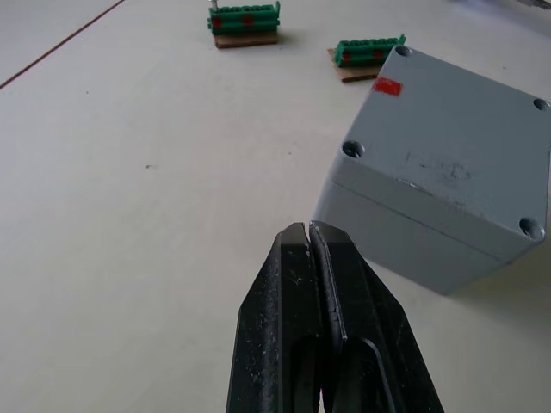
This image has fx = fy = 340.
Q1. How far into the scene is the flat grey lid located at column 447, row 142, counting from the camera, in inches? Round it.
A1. ~5 in

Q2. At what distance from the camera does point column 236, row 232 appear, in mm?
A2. ~158 mm

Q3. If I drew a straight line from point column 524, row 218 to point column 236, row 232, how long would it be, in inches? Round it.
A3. ~4 in

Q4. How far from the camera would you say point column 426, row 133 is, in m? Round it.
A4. ~0.13 m

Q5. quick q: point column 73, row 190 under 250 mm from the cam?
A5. Yes

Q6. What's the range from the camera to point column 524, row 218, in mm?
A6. ~108 mm

